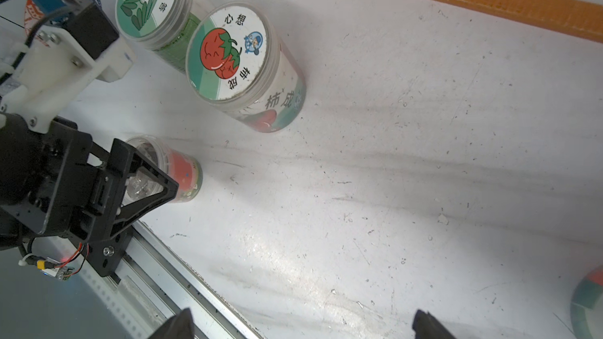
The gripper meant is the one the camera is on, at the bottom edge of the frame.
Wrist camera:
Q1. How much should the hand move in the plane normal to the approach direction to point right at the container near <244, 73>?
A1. left: 4.7 cm, then up: 6.0 cm

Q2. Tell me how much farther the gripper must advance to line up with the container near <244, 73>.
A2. 16.0 cm

